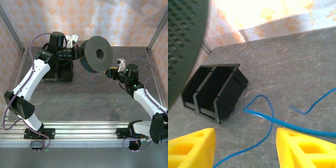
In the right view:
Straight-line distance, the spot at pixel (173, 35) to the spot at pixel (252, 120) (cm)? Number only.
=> 32.2
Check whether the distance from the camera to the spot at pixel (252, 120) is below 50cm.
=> Yes
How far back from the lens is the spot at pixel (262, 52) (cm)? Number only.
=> 53.5
